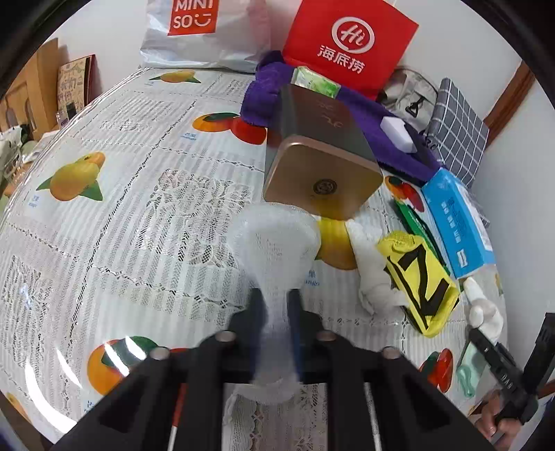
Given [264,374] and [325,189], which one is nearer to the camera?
[264,374]

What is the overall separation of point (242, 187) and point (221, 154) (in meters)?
0.044

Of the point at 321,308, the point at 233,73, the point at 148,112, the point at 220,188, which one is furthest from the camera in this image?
the point at 233,73

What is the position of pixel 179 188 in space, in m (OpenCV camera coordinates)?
(-0.073, -0.041, 0.150)

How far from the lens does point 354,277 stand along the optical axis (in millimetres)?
159

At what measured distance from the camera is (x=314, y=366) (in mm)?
64

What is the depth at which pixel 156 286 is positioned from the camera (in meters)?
0.113

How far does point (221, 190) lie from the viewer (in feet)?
0.528

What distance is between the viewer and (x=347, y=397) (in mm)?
45

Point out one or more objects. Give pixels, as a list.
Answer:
- white mesh pouch (275, 250)

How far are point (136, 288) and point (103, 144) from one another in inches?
6.32

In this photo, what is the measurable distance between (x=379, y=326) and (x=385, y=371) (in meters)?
0.105

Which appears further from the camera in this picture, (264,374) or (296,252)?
(296,252)

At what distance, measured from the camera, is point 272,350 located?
0.346 feet

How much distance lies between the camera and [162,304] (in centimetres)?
10.9

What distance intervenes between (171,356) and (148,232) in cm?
9.2

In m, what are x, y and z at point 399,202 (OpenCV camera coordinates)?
(0.142, -0.044, 0.210)

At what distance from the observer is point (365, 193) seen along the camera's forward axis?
0.501 ft
